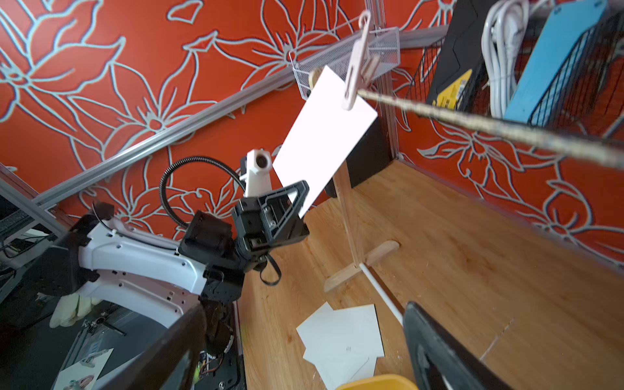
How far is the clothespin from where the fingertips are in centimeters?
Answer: About 20.1 cm
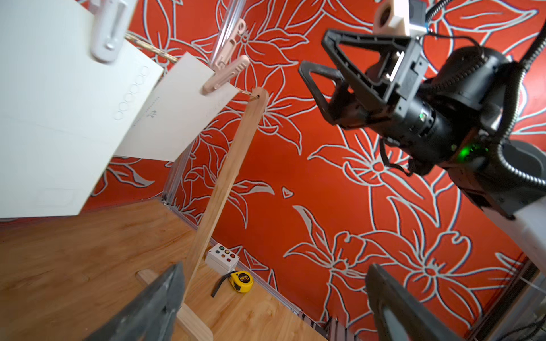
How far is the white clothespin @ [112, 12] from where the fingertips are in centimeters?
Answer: About 17.1 cm
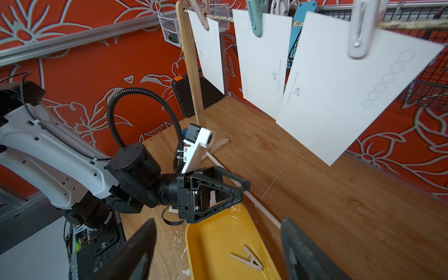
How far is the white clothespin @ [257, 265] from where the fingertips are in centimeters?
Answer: About 36.5 cm
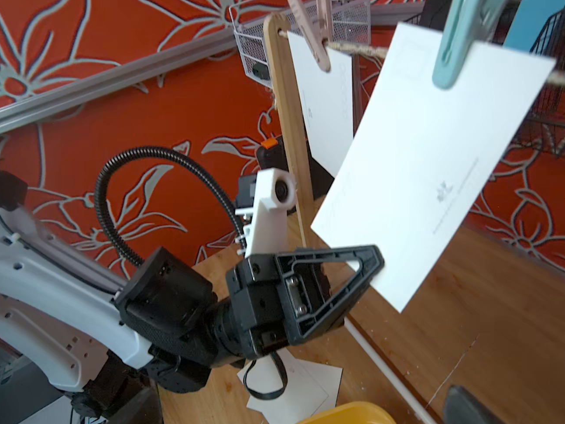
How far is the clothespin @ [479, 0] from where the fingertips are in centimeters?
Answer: About 17.2 cm
